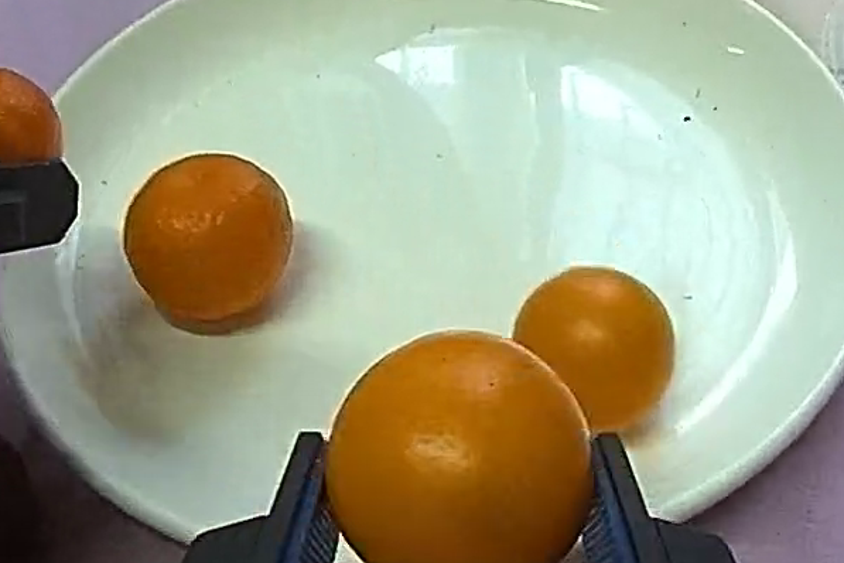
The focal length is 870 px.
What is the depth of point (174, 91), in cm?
29.6
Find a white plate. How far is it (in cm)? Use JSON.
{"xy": [475, 113], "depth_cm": 28.8}
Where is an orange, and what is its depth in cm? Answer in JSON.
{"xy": [460, 446], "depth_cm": 10.2}
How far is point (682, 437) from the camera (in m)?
0.193
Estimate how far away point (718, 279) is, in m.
0.232
